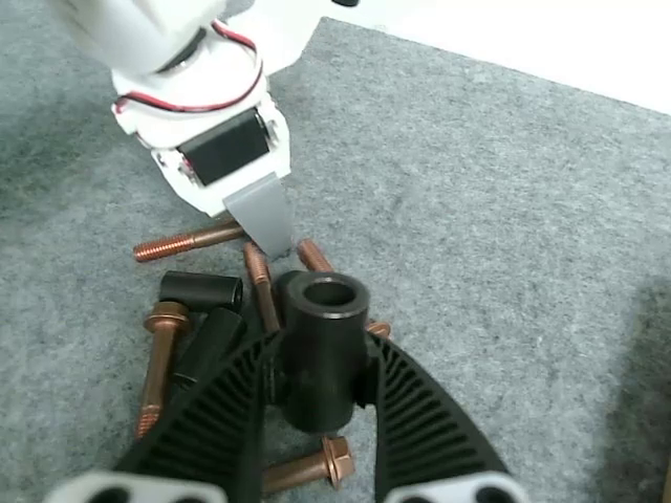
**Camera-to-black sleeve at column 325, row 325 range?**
105 millimetres

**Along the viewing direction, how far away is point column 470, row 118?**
332 millimetres

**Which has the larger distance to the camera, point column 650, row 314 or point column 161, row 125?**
point column 650, row 314

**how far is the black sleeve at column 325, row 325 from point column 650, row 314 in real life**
203 millimetres

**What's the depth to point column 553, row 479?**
183 millimetres

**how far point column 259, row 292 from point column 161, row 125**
86 millimetres

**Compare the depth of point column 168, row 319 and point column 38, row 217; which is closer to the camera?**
point column 168, row 319

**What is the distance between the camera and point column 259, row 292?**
215 millimetres

